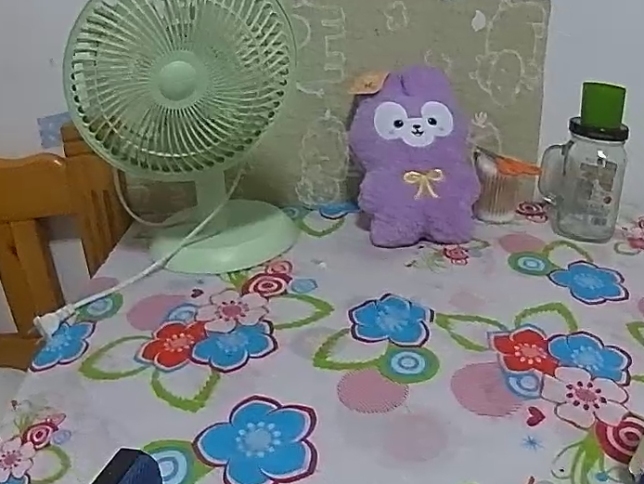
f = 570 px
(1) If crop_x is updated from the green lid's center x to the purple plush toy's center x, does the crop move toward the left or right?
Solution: left
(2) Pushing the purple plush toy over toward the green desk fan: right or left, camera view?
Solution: left
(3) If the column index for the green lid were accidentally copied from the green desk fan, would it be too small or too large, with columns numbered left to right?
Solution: too small
